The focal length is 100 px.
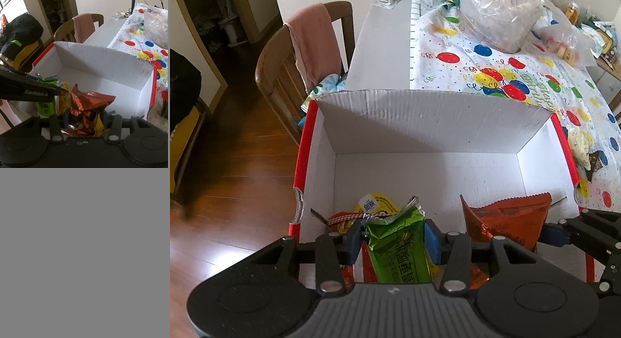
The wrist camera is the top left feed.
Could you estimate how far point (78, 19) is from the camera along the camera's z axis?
55.7cm

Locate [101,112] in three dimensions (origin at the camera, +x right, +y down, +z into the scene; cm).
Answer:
(2.2, 3.4, 11.3)

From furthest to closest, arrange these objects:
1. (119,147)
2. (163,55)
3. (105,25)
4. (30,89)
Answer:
(105,25) > (163,55) > (30,89) > (119,147)

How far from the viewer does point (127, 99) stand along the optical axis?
23.7 centimetres

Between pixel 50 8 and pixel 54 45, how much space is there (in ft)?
10.231

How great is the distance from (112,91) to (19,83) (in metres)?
0.231

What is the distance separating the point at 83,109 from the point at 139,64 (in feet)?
0.515

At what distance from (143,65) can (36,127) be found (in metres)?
0.213

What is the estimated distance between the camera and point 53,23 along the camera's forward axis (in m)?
2.572

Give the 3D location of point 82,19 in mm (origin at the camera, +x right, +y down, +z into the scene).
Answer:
(-15, -454, 570)

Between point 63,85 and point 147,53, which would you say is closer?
point 63,85

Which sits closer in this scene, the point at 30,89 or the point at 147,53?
the point at 30,89

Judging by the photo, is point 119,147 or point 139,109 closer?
point 119,147

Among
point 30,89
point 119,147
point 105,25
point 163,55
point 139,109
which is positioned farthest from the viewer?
point 105,25

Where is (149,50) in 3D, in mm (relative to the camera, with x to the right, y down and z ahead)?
(284, -152, 333)

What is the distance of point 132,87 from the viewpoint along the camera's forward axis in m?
0.252

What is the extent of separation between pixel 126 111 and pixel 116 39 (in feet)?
1.029

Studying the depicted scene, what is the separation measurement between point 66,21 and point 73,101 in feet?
9.929

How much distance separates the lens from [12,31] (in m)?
1.074

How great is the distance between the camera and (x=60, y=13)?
7.426 ft

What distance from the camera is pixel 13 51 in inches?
43.21

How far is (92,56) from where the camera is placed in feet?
0.778

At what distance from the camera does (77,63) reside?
0.954ft
